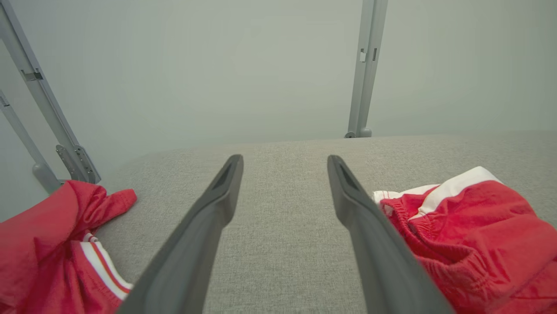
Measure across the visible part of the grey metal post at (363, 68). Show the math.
Physical span ≈ 6.7 cm
Endpoints: (355, 67), (376, 70)
Apparent span = sqrt((376 - 355)^2 + (70 - 67)^2) = 21 px
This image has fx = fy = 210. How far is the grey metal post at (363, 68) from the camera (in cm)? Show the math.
Distance = focal length * physical span / apparent span = 210 * 6.7 / 21 = 67.0 cm
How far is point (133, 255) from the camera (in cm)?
22.1
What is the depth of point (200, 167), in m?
0.356
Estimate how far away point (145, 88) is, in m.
0.646
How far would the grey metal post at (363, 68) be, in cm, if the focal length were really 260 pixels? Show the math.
Distance = focal length * physical span / apparent span = 260 * 6.7 / 21 = 83.0 cm
